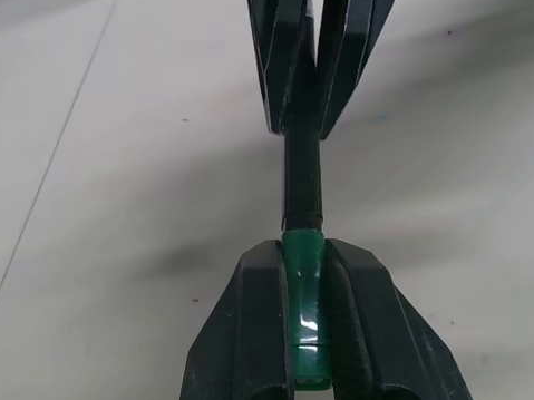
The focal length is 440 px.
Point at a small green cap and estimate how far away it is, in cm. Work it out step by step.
Pixel: (304, 311)
Edges: (302, 228), (309, 390)
Span in the image = √((309 − 302)² + (390 − 228)²) = 162 px
True span ≈ 3.3 cm
Distance = focal length × true span / span in the image = 440 × 3.3 / 162 = 9.0 cm
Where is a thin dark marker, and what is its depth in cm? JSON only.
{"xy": [302, 179], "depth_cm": 10.4}
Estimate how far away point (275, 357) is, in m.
0.06
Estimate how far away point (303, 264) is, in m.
0.09
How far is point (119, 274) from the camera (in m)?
0.22
